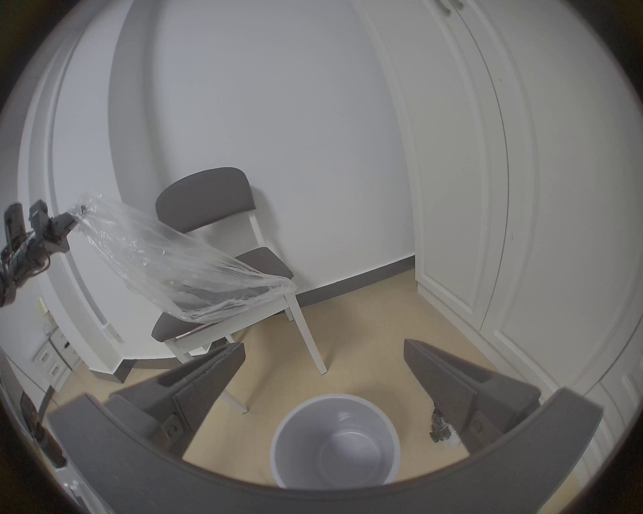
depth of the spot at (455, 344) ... 0.503 m.
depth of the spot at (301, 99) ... 0.599 m.
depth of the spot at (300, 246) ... 0.854 m.
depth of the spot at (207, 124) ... 0.563 m.
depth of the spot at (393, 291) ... 0.896 m.
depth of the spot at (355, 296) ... 0.945 m.
